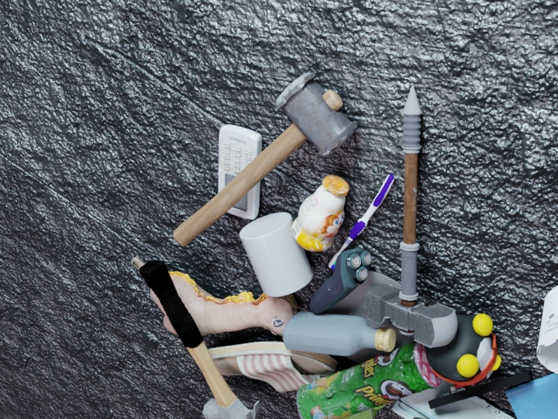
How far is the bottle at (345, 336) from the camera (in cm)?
104.7
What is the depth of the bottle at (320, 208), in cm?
96.4
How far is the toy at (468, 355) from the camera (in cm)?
98.2
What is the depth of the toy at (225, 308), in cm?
113.8
